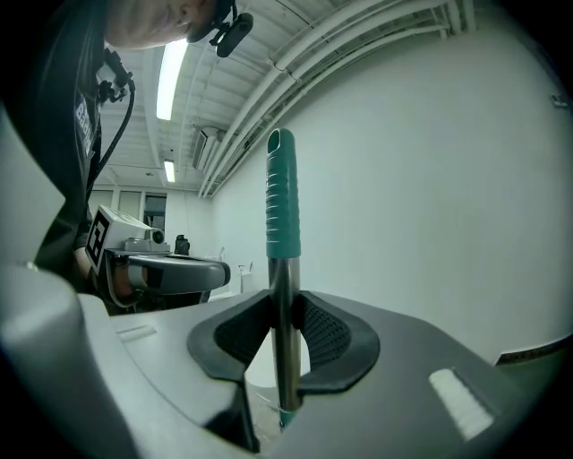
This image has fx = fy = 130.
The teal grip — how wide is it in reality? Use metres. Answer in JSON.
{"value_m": 0.023}

